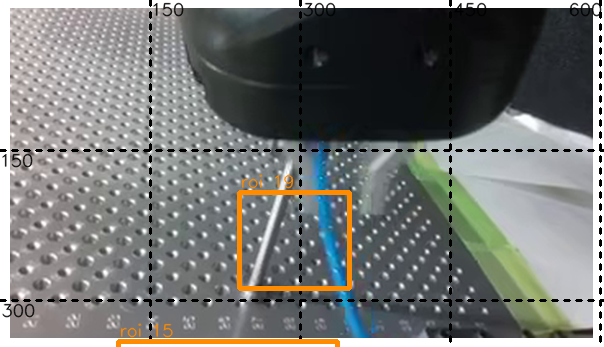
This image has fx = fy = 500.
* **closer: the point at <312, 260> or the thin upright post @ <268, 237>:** The thin upright post @ <268, 237>
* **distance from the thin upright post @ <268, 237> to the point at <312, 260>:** 7.8 cm
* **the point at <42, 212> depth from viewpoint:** 32.4 cm
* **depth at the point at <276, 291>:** 32.1 cm
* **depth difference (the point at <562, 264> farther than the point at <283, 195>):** 17.1 cm
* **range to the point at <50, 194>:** 33.9 cm
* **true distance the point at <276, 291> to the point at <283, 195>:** 8.0 cm
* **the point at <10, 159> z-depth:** 36.2 cm
